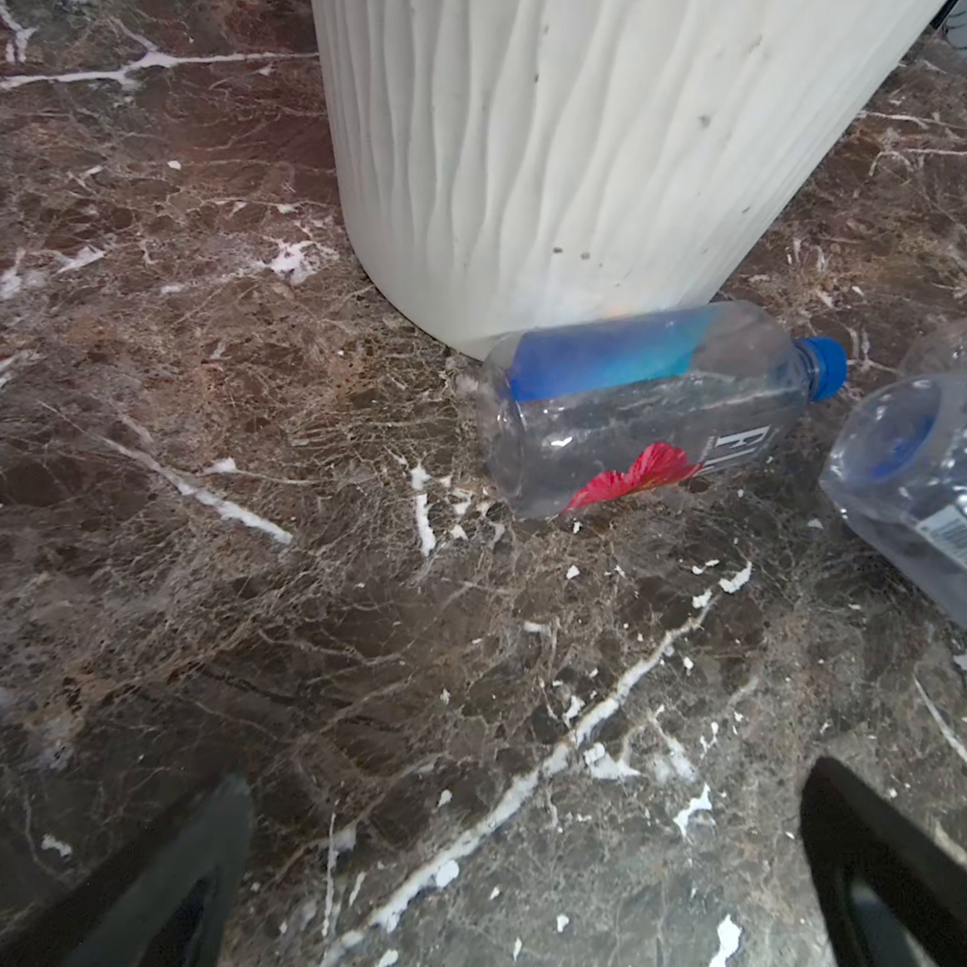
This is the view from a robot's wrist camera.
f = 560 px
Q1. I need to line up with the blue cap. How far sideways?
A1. Close to 15.1 centimetres right.

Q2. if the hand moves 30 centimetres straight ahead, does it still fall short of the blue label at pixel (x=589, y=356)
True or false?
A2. False

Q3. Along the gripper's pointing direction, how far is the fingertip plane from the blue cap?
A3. The blue cap is 20.2 centimetres ahead.

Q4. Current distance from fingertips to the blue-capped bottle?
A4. Something like 14.6 centimetres.

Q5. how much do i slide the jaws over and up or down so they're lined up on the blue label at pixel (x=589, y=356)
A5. It needs 2.9 centimetres right and 2.6 centimetres up.

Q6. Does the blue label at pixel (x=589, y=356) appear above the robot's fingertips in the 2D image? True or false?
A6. True.

